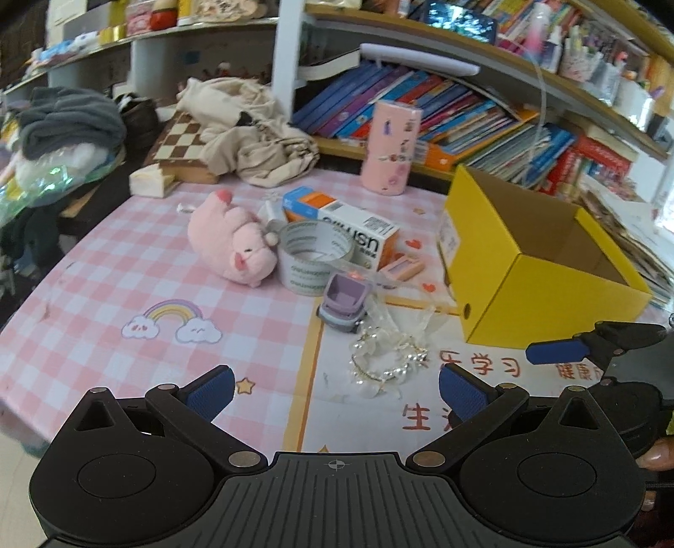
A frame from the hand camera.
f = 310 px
Ranking the pink plush pig at pixel (232, 245) and the orange-and-white carton at pixel (350, 230) by depth, the farther comes out as the orange-and-white carton.
In this image, the depth of the pink eraser case at pixel (400, 267) is roughly 36.8 centimetres.
A string stretched from the tape roll at pixel (314, 261) to the pink plush pig at pixel (232, 245) would measure 8.3 centimetres.
Relative to the camera, the chessboard at pixel (177, 143) sits at a depth of 47.3 centimetres.
The z-distance from the camera to the tall pink cylinder at pixel (394, 148) is 48.6 centimetres.
From the lens, point (298, 283) is about 32.2 centimetres away.
The depth of the tape roll at pixel (314, 261) exceeds that of the open yellow box at pixel (535, 270) by 6.8 centimetres.
Seen from the camera, the purple toy car at pixel (343, 302) lies at a depth of 29.1 centimetres.
